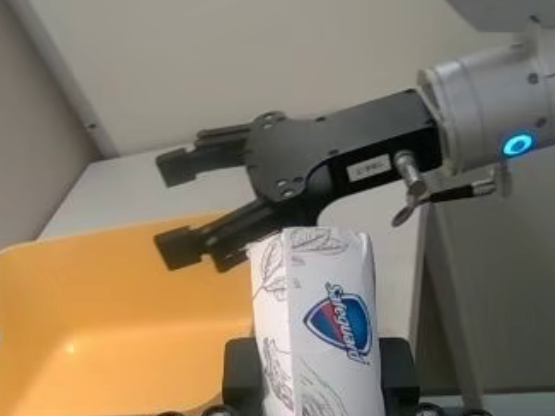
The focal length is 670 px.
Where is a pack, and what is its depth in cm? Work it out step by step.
Position in the image: (316, 357)
Opposite edges: (262, 367), (378, 363)
Span in pixels = sqrt((378 - 262)^2 + (367 - 363)^2) = 116 px
Actual span: about 2.7 cm
Distance from the camera = focal length * actual span / span in pixels = 670 * 2.7 / 116 = 15.6 cm
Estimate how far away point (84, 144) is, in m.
1.01
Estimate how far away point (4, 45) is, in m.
0.86
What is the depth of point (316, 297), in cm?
16.3
